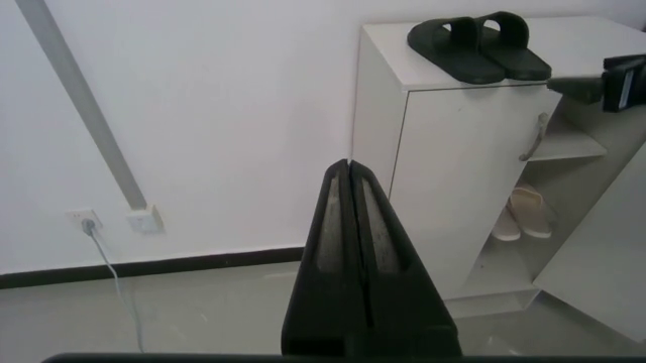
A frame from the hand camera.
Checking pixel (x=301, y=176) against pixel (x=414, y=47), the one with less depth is pixel (x=414, y=47).
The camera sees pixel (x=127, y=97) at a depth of 24.6 inches.
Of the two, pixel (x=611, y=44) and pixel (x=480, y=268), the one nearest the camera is pixel (x=611, y=44).
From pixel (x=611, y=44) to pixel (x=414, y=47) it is 13.4 inches.
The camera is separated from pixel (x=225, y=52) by 23.6 inches.
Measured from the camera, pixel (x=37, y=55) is 22.0 inches away.
